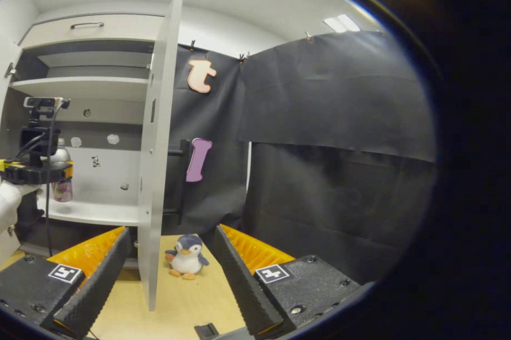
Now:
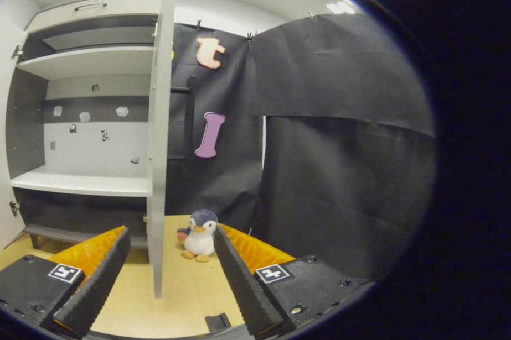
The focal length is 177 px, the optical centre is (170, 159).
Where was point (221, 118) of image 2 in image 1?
[208, 144]
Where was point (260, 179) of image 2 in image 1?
[244, 201]
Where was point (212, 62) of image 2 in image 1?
[202, 86]
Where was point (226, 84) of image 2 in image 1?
[215, 109]
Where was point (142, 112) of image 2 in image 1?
[132, 140]
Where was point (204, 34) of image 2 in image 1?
[196, 55]
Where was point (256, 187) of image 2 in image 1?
[240, 209]
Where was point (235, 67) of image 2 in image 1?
[224, 92]
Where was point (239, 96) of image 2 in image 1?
[227, 121]
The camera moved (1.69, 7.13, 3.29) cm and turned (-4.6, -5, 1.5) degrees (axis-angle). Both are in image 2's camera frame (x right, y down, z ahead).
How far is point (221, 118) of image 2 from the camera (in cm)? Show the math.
Same point in image 1: (208, 144)
Lens distortion: too large to triangulate
Estimated depth ~ 96.2 cm
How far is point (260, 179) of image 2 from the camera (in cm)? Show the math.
Same point in image 1: (244, 201)
Lens distortion: too large to triangulate
Estimated depth ~ 103.8 cm
